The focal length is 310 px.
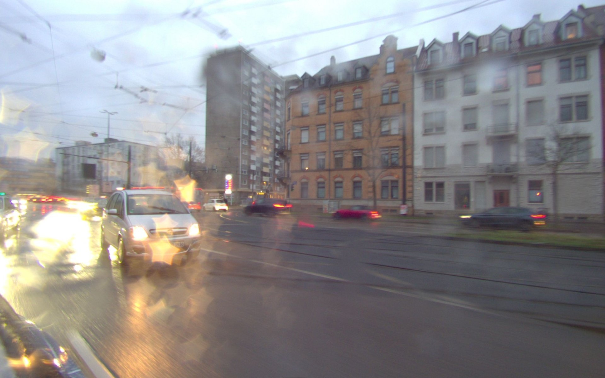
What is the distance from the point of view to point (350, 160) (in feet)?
121

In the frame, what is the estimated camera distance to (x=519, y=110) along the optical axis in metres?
29.0

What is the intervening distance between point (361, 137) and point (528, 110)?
15296mm

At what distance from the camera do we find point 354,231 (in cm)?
1535

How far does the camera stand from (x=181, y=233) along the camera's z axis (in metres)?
7.47

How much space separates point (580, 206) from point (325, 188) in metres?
23.8

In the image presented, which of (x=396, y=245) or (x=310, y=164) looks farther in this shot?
(x=310, y=164)

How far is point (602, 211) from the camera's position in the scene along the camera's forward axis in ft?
85.2

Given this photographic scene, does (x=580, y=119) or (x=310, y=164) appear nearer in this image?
(x=580, y=119)

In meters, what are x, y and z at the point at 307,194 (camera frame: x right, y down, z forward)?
(1.19, 0.79, 40.33)

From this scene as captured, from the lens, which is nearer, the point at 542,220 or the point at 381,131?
the point at 542,220

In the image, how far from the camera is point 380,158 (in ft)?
115

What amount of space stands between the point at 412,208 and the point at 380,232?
1986 centimetres

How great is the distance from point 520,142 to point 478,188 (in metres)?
5.26

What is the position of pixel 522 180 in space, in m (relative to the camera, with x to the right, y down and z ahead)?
(20.55, -0.67, 28.71)

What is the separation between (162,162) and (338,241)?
52.0 meters

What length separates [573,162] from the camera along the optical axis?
2711 cm

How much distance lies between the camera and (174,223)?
7.57 meters

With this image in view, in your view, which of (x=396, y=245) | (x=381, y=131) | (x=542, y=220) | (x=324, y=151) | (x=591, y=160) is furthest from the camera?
(x=324, y=151)

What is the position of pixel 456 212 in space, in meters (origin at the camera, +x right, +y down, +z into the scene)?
(15.77, 2.40, 31.25)

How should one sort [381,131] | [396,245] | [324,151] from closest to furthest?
1. [396,245]
2. [381,131]
3. [324,151]

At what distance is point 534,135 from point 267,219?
2512cm

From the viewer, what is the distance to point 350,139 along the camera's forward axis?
122 ft
